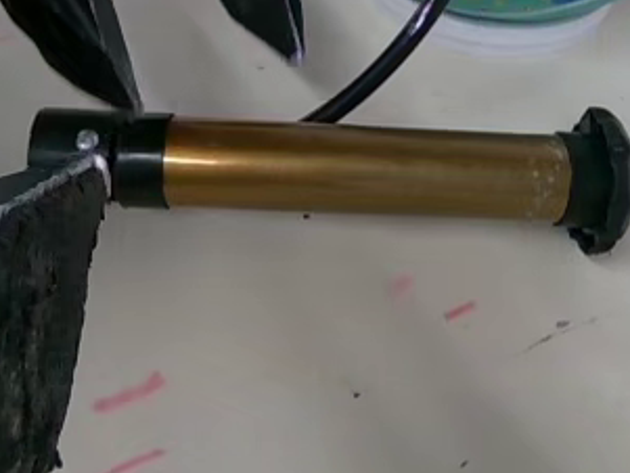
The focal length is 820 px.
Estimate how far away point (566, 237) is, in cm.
26.2
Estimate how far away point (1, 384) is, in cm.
7.1
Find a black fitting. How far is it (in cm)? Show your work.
Pixel: (601, 201)
Edges: (598, 109), (598, 254)
Size in the image = 254 - 109 = 145 px
Physical size ~ 4.5 cm
Depth = focal length * physical size / size in the image = 820 * 4.5 / 145 = 25.4 cm
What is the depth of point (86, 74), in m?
0.23
